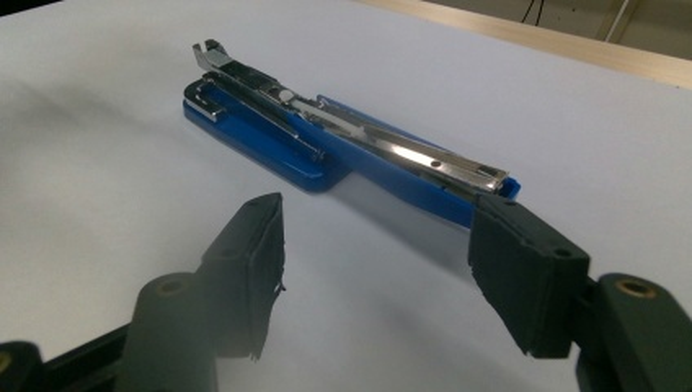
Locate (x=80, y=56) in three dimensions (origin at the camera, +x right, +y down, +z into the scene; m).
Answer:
(-0.238, -0.125, 0.317)

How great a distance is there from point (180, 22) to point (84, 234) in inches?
10.84

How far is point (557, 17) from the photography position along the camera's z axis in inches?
46.55

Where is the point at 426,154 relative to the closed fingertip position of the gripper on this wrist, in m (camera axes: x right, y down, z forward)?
(0.025, -0.024, 0.036)

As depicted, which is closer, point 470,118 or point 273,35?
point 470,118

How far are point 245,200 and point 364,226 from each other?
6.4cm

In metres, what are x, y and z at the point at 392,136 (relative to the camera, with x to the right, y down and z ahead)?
(0.021, -0.027, 0.162)

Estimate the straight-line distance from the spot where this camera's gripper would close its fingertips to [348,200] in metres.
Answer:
0.070

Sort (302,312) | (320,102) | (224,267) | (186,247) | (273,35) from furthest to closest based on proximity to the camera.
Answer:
(273,35) > (320,102) > (186,247) > (302,312) > (224,267)

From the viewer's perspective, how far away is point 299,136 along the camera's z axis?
0.610 feet

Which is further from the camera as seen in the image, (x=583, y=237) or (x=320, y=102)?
(x=320, y=102)

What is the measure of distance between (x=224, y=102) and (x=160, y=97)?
74 millimetres

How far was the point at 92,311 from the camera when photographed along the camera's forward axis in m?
0.147

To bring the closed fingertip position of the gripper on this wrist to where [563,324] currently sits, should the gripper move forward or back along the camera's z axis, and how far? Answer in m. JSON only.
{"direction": "back", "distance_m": 0.042}

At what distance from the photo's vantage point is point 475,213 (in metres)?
0.091

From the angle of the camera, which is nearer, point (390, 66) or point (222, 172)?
point (222, 172)

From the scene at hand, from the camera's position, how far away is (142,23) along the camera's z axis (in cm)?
36.6

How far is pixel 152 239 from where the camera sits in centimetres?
17.1

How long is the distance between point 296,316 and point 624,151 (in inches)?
7.83

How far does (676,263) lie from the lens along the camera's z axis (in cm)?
14.8

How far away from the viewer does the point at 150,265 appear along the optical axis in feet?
0.527

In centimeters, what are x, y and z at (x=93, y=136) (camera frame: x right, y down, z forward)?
(-16.5, -3.9, 23.1)

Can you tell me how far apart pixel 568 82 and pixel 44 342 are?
12.96 inches

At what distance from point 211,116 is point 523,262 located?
0.643ft

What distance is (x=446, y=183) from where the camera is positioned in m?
0.137

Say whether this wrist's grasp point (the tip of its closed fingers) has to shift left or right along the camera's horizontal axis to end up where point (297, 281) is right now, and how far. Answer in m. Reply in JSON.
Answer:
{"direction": "left", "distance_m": 0.029}

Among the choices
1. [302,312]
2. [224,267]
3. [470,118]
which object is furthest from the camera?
[470,118]
